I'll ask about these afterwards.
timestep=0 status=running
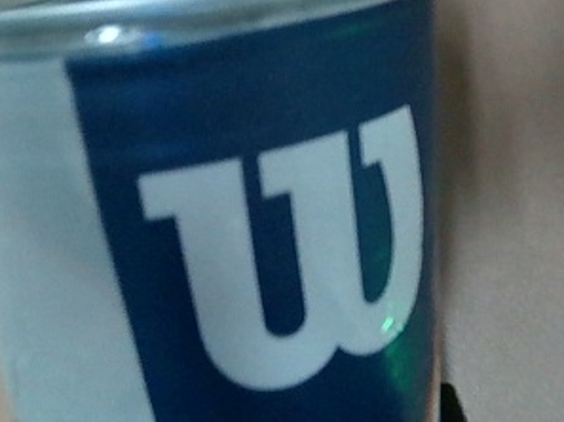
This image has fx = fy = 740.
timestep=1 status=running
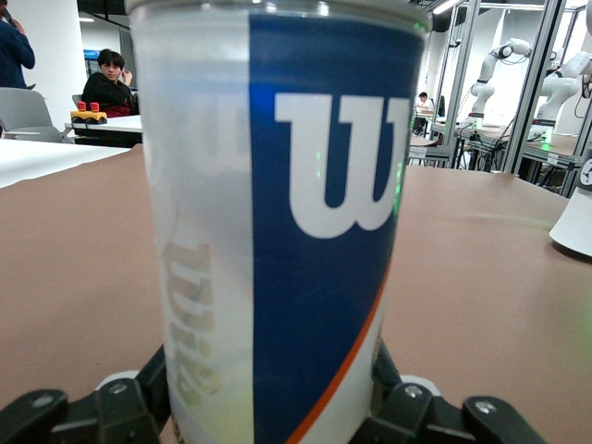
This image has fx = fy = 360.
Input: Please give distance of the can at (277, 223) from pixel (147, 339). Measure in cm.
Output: 26.5
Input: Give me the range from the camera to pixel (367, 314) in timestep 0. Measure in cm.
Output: 10.0
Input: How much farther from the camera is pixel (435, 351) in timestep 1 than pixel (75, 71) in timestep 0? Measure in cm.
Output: 21.6
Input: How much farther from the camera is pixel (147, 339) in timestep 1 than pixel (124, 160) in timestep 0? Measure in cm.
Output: 20.6
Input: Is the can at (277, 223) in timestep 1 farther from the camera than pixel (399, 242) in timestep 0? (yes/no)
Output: no
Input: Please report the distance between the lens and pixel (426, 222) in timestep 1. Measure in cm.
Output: 61.1
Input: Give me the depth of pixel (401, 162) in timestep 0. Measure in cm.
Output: 10.7
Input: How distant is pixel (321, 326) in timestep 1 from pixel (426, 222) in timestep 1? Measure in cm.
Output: 57.0
